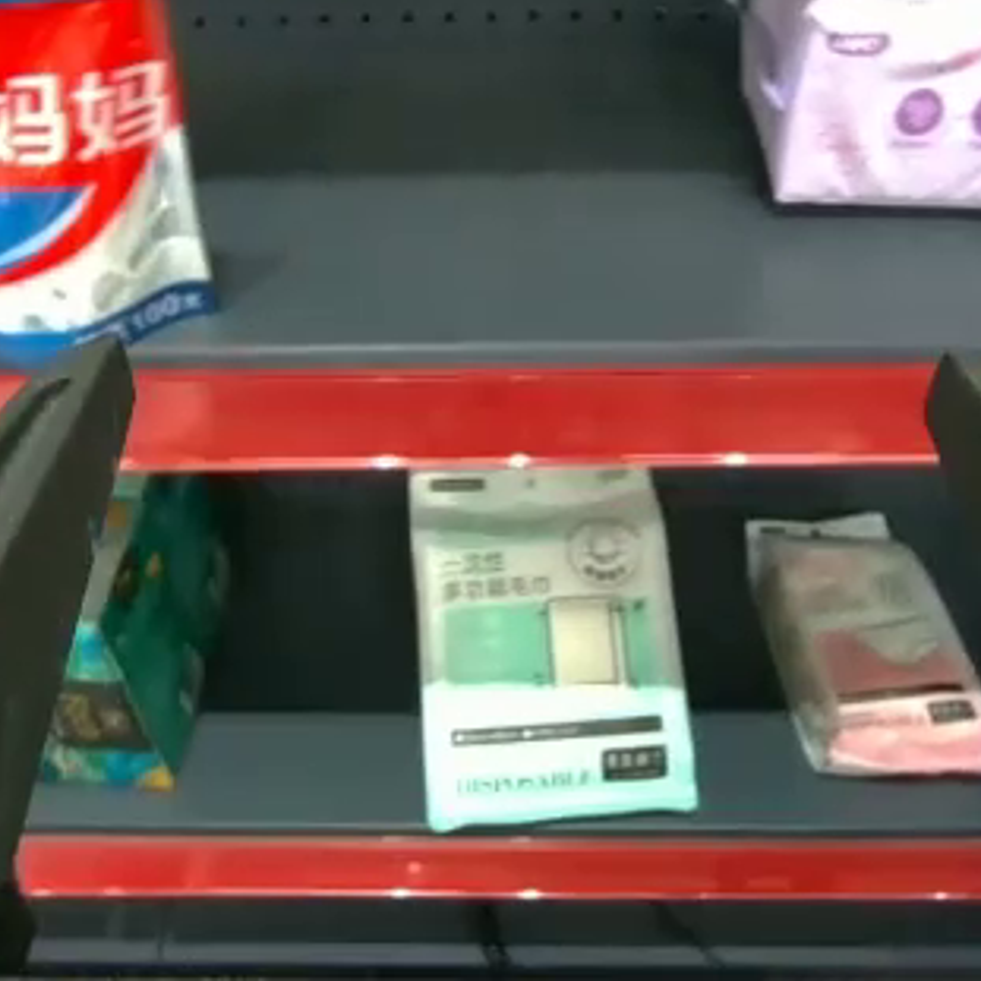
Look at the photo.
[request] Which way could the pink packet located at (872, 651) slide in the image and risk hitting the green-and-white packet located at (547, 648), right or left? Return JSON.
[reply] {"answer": "left"}
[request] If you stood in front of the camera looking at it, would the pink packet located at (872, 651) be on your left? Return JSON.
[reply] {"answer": "yes"}
